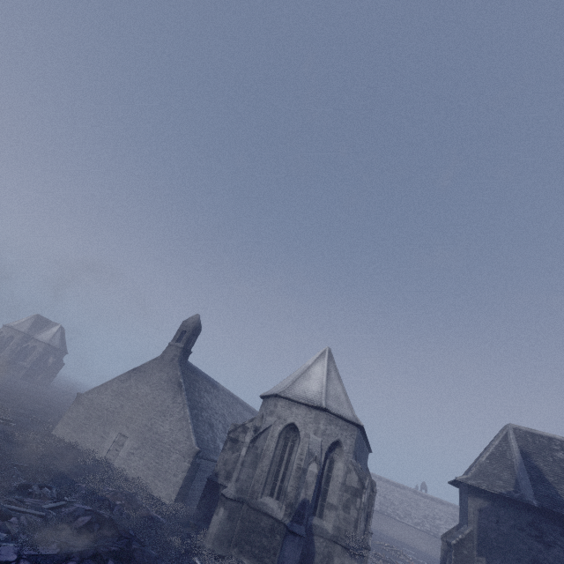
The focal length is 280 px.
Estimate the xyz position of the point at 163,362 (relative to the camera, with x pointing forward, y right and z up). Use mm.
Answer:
(24750, -10403, -7077)

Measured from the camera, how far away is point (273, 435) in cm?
1541

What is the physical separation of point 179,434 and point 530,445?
2319cm

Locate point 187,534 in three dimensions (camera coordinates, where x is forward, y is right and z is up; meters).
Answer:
(14.19, -4.77, -12.70)

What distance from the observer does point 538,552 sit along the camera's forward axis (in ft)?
44.8

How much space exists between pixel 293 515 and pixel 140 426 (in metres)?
14.5

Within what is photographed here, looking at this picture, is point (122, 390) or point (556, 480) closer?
point (556, 480)

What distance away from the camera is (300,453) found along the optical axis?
578 inches

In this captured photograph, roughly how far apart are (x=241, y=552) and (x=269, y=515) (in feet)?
6.08

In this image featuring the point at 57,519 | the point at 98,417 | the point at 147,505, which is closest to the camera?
the point at 57,519

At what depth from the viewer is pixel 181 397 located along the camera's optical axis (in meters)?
22.0

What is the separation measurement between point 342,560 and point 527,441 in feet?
46.4

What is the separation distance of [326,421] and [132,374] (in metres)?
18.3

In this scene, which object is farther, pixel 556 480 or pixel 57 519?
pixel 556 480

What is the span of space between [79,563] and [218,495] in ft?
31.3

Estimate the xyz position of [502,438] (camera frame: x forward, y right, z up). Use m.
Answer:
(18.75, 14.68, -10.40)

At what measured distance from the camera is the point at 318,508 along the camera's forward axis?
1417 cm

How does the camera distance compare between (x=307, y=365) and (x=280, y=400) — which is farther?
(x=307, y=365)

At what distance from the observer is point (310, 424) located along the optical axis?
15352 mm

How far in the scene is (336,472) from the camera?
15039mm

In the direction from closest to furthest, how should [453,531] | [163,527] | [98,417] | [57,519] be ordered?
[57,519] < [163,527] < [453,531] < [98,417]

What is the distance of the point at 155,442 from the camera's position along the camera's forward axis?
20.4m

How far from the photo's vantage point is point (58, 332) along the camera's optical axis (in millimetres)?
62469
